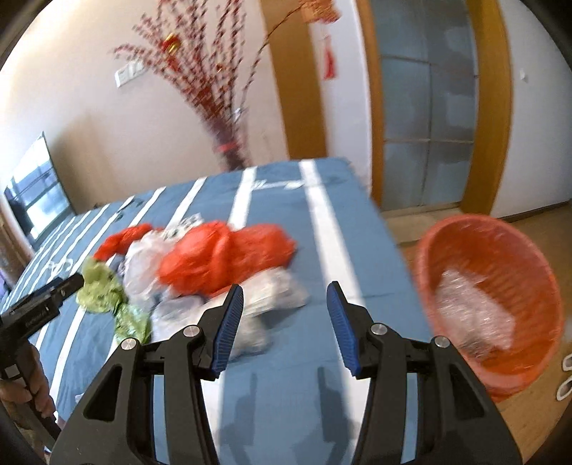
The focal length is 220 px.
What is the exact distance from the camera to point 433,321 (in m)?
0.17

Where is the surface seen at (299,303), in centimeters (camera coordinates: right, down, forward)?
(1.3, 7.0, 21.0)

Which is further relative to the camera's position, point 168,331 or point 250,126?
point 250,126

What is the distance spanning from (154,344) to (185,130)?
0.94 meters

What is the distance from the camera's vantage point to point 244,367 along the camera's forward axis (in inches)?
6.53

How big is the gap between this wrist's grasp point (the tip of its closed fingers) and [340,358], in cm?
9.0

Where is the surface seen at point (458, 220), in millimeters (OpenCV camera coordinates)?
(275, -19, 271)

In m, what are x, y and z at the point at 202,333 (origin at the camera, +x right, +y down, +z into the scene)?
(-0.031, 0.038, 0.073)

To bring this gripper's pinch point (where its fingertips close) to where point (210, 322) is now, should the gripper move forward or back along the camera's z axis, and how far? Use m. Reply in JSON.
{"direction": "back", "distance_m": 0.046}

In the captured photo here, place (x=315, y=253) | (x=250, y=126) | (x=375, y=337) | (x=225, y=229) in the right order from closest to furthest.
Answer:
(x=375, y=337) < (x=225, y=229) < (x=315, y=253) < (x=250, y=126)

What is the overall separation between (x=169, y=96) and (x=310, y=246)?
2.866 feet

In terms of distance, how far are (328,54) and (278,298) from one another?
38.8 cm

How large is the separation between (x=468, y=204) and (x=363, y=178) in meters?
1.11

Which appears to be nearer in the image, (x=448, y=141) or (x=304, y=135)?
(x=304, y=135)

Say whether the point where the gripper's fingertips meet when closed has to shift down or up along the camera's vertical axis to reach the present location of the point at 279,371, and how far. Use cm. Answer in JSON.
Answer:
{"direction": "down", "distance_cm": 8.1}

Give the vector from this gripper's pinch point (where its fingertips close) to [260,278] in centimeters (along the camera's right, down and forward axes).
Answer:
(-2.4, 0.6, 7.7)

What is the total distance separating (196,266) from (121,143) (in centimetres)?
101.3

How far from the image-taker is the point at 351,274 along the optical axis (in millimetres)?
232

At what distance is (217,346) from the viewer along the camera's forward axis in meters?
0.07

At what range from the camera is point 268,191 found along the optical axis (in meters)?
0.41

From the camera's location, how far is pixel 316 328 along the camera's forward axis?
0.19 m

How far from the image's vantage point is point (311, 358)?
166 mm

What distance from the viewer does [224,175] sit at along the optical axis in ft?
1.69

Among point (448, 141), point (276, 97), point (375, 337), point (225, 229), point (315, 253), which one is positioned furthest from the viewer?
point (448, 141)

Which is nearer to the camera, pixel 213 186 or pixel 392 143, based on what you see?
pixel 213 186

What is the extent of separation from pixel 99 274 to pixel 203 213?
0.720 ft

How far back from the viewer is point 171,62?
33.8cm
